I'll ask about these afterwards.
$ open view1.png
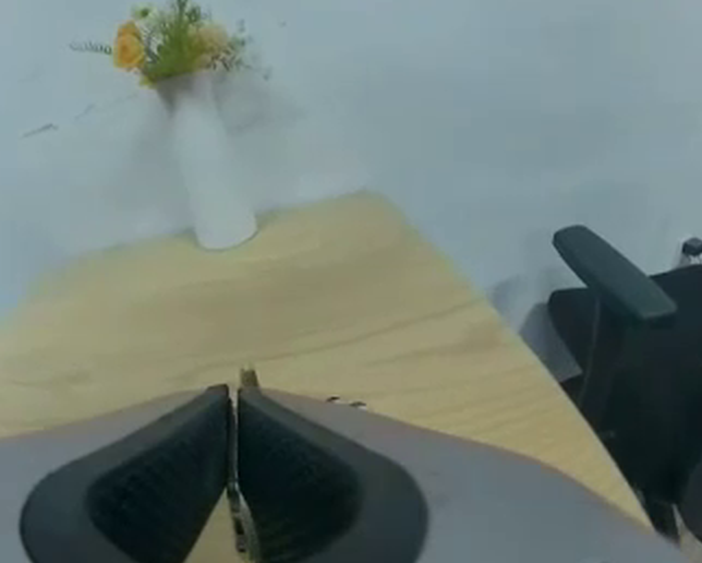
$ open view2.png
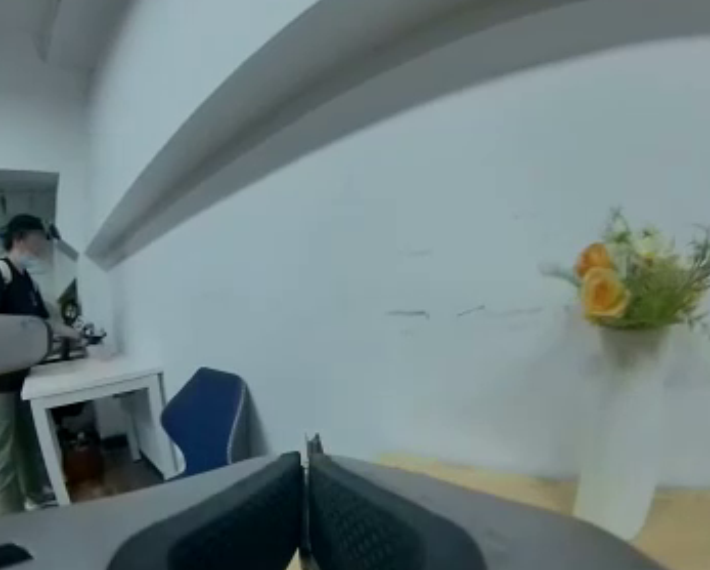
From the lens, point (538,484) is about 382 millimetres away.
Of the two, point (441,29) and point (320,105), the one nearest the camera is point (441,29).
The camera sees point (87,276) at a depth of 1900 millimetres.
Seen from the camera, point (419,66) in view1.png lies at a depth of 487 millimetres.
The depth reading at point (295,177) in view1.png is 524 millimetres.
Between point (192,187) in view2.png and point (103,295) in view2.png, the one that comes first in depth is point (192,187) in view2.png.
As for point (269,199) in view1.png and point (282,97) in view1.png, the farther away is point (269,199) in view1.png.
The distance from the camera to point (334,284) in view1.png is 349 millimetres.
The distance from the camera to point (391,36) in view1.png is 453 millimetres.
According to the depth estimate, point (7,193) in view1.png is 391 millimetres from the camera.
